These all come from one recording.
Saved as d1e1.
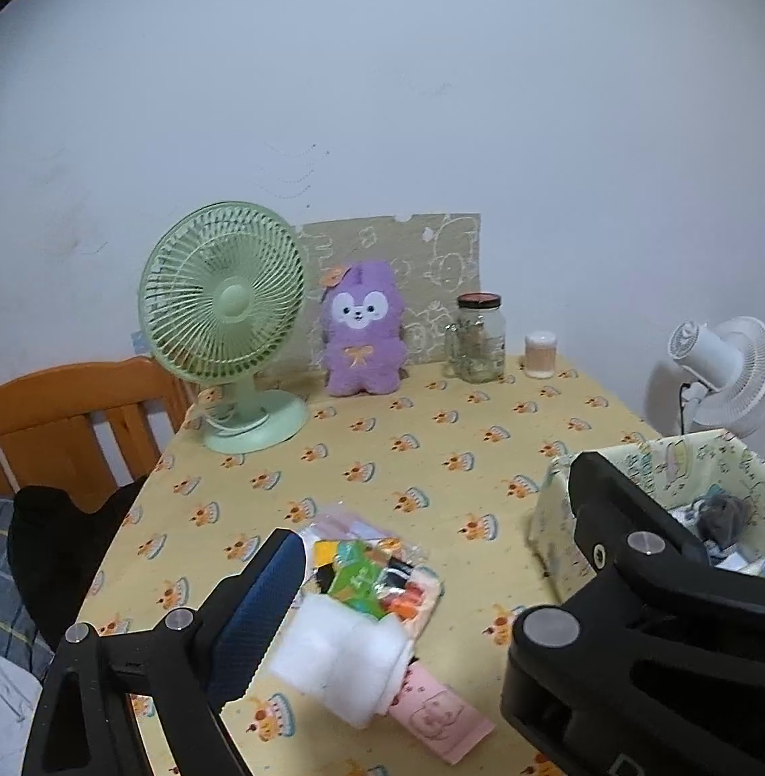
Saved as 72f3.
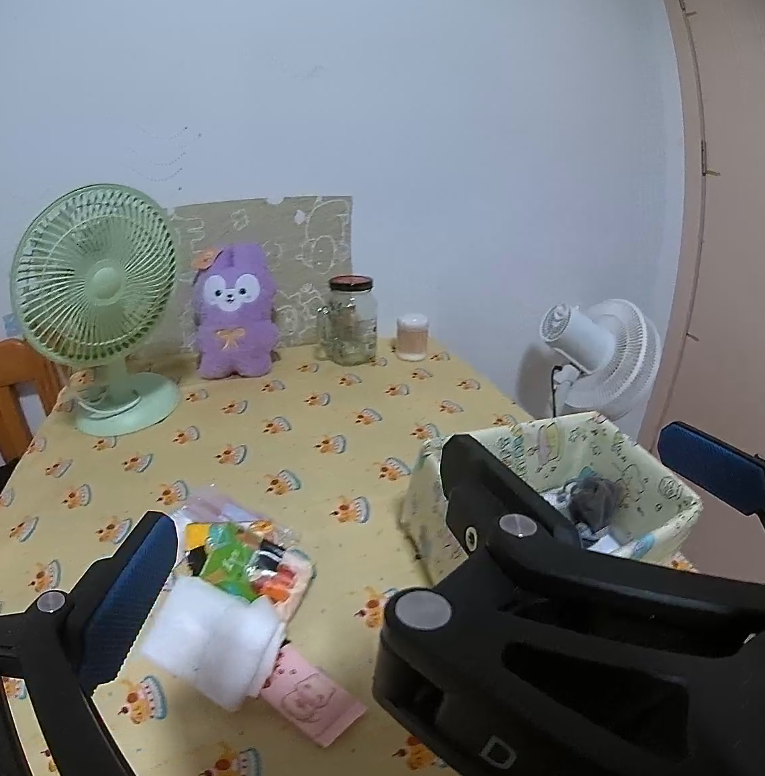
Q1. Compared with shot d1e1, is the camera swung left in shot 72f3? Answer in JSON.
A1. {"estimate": "no"}

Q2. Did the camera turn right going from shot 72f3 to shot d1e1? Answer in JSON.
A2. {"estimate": "no"}

